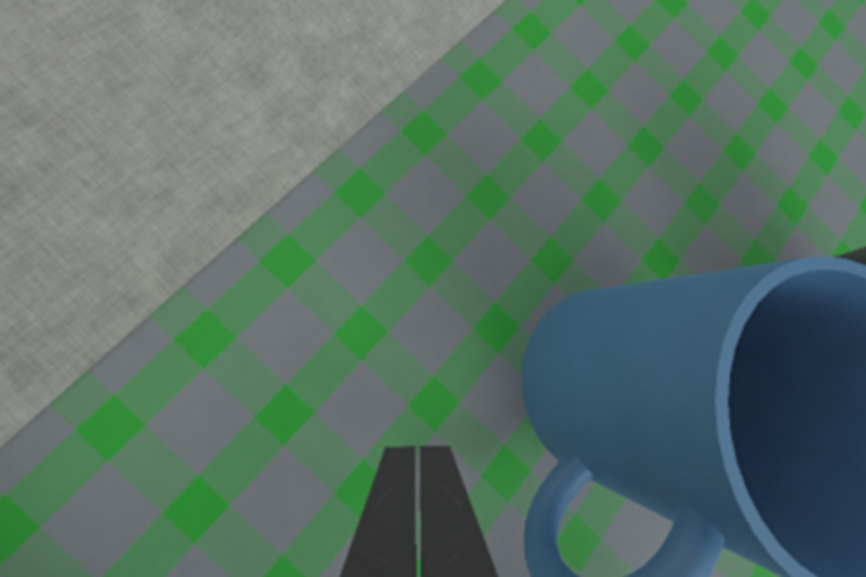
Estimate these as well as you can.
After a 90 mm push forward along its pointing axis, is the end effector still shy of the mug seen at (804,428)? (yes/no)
no
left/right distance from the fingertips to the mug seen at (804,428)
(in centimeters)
11.8 cm to the right
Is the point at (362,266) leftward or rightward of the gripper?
left
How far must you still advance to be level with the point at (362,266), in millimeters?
87 mm
